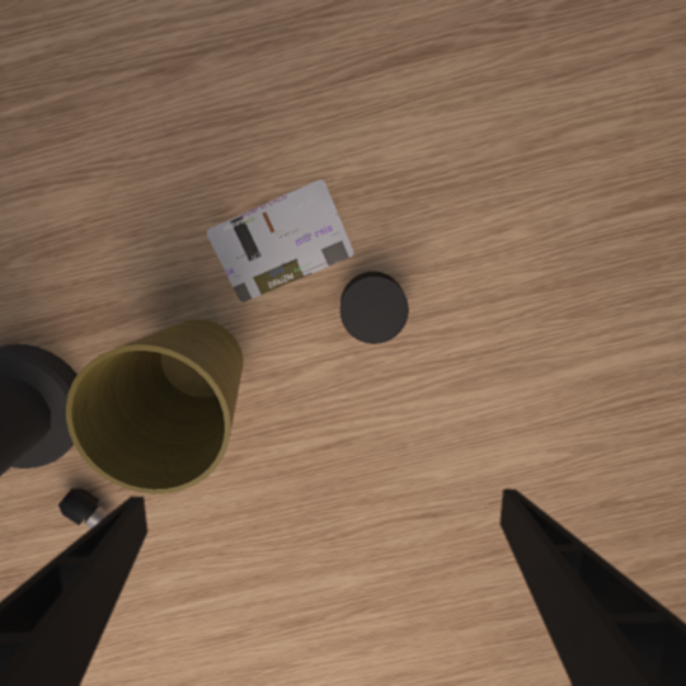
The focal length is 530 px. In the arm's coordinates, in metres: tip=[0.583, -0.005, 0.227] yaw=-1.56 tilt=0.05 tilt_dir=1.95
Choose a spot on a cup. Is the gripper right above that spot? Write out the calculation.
Cup: at (158, 407)
Where the gripper would land: (341, 282)
Error right in the picture ≈ -0.122 m
Error up in the picture ≈ -0.080 m
Picture right, in the arm's axes = (cos(yaw), sin(yaw)) = (cos(-1.56), sin(-1.56)) = (0.011, -1.000)
Picture up, in the arm's axes = (-sin(yaw), cos(yaw)) = (1.000, 0.011)
Move = error right × picture right + error up × picture up = -0.122 × (0.011, -1.000) + (-0.080) × (1.000, 0.011) = (-0.081, 0.121) m
New position = tip + move = (0.583, -0.005) + (-0.081, 0.121) = (0.502, 0.116) m
Distance to move = √((-0.081)² + 0.121²) = 0.146 m
Lined up (within 0.02 m)? 0.146 ≥ 0.02, so no
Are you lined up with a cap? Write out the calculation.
Cap: at (374, 308)
Where the gripper would land: (341, 282)
Error right in the picture ≈ 0.022 m
Error up in the picture ≈ -0.012 m
Picture right, in the arm's axes = (cos(yaw), sin(yaw)) = (cos(-1.56), sin(-1.56)) = (0.011, -1.000)
Picture up, in the arm's axes = (-sin(yaw), cos(yaw)) = (1.000, 0.011)
Move = error right × picture right + error up × picture up = 0.022 × (0.011, -1.000) + (-0.012) × (1.000, 0.011) = (-0.012, -0.022) m
New position = tip + move = (0.583, -0.005) + (-0.012, -0.022) = (0.571, -0.027) m
Distance to move = √((-0.012)² + (-0.022)²) = 0.025 m
Lined up (within 0.02 m)? 0.025 ≥ 0.02, so no
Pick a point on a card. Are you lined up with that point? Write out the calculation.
Card: at (281, 242)
Where the gripper would land: (341, 282)
Error right in the picture ≈ -0.041 m
Error up in the picture ≈ 0.027 m
Picture right, in the arm's axes = (cos(yaw), sin(yaw)) = (cos(-1.56), sin(-1.56)) = (0.011, -1.000)
Picture up, in the arm's axes = (-sin(yaw), cos(yaw)) = (1.000, 0.011)
Move = error right × picture right + error up × picture up = -0.041 × (0.011, -1.000) + 0.027 × (1.000, 0.011) = (0.027, 0.041) m
New position = tip + move = (0.583, -0.005) + (0.027, 0.041) = (0.610, 0.036) m
Distance to move = √(0.027² + 0.041²) = 0.049 m
Lined up (within 0.02 m)? 0.049 ≥ 0.02, so no
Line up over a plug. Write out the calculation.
Plug: at (81, 507)
Where the gripper would land: (341, 282)
Error right in the picture ≈ -0.192 m
Error up in the picture ≈ -0.166 m
Picture right, in the arm's axes = (cos(yaw), sin(yaw)) = (cos(-1.56), sin(-1.56)) = (0.011, -1.000)
Picture up, in the arm's axes = (-sin(yaw), cos(yaw)) = (1.000, 0.011)
Move = error right × picture right + error up × picture up = -0.192 × (0.011, -1.000) + (-0.166) × (1.000, 0.011) = (-0.168, 0.190) m
New position = tip + move = (0.583, -0.005) + (-0.168, 0.190) = (0.415, 0.185) m
Distance to move = √((-0.168)² + 0.190²) = 0.254 m
Lined up before moving (within 0.02 m)? 0.254 ≥ 0.02, so no
